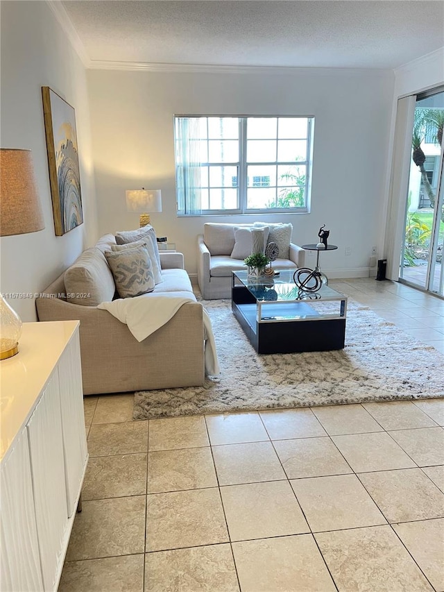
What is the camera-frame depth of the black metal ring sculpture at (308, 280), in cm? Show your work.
Opposite edges: (293, 280), (323, 281)
Actual span across the line of sight: about 26.3 cm
Span in the image = sqrt((323 - 293)^2 + (281 - 280)^2) = 30 px
Focal length: about 440 px
Distance = focal length * actual span / span in the image = 440 * 26.3 / 30 = 385.7 cm
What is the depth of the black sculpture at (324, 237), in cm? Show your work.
Opposite edges: (325, 225), (321, 247)
Actual span across the line of sight: about 25.3 cm
Span in the image = sqrt((325 - 321)^2 + (247 - 225)^2) = 22 px
Distance = focal length * actual span / span in the image = 440 * 25.3 / 22 = 506.0 cm
